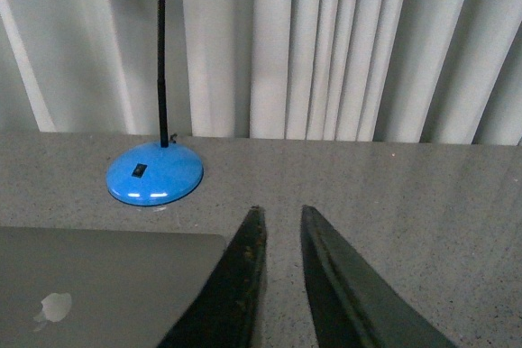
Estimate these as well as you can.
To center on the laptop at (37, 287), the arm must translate left.
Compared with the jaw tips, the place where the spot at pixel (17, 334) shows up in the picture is lower.
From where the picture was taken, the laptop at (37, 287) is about 14.1 in away.
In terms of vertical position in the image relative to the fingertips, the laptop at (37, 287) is further down.
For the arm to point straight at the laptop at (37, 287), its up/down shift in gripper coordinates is 9.5 in down.
